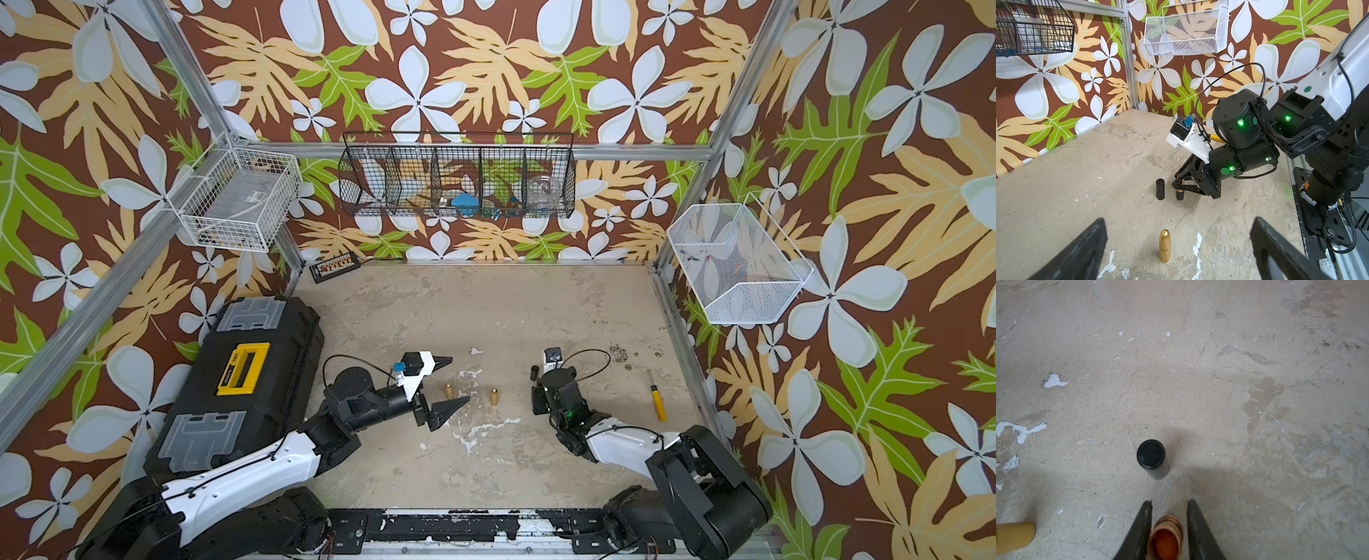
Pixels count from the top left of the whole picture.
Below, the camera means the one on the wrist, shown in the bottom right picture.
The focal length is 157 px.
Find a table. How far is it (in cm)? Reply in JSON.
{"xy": [1260, 353], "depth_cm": 20.2}
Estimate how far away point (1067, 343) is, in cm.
23.4
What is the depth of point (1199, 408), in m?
0.173
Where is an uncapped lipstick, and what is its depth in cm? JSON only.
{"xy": [1165, 539], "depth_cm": 8.4}
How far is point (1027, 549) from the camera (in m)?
0.127
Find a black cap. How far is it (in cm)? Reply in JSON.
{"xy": [1152, 458], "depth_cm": 10.7}
